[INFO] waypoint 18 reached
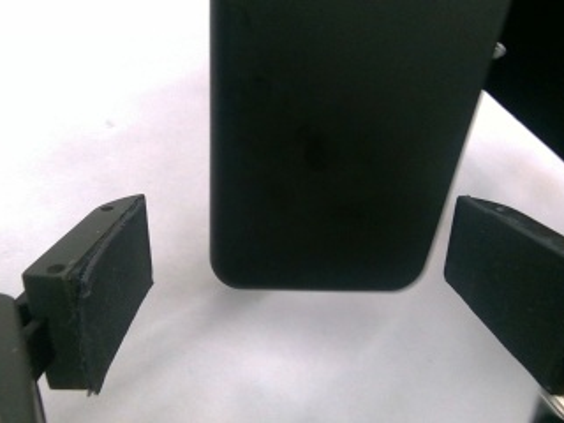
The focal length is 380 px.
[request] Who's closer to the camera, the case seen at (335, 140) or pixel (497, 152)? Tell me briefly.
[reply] The case seen at (335, 140) is in front.
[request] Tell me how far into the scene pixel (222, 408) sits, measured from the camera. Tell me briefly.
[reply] That's 142 mm.
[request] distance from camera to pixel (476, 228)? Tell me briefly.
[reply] Approximately 90 mm.
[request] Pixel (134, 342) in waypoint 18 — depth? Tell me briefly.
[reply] I'd say 140 mm.
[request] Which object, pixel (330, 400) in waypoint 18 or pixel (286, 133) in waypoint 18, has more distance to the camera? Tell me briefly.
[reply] Pixel (330, 400) in waypoint 18 is the farther one.
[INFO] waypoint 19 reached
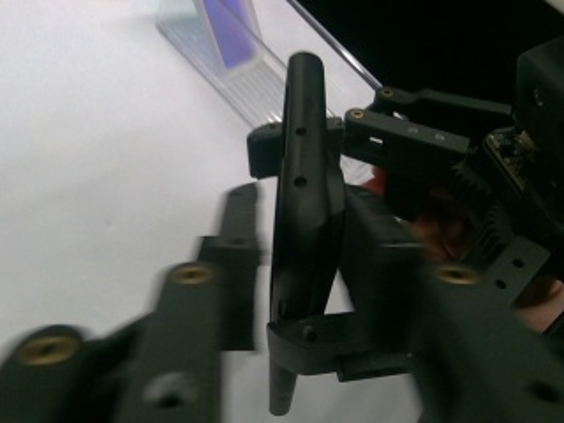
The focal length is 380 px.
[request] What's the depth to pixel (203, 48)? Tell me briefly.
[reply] Maybe 391 mm.
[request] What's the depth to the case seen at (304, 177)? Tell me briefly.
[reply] It's 94 mm away.
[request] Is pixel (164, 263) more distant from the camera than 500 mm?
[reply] no
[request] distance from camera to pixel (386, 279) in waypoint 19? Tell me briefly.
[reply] Maybe 79 mm.
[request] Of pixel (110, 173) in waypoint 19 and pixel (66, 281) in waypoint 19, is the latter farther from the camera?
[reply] no
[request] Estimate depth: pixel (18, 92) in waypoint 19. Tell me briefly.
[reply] About 268 mm from the camera.
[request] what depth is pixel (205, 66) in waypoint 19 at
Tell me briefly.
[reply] Its depth is about 378 mm.
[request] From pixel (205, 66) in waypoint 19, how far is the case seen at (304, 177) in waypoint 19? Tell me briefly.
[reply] 325 mm
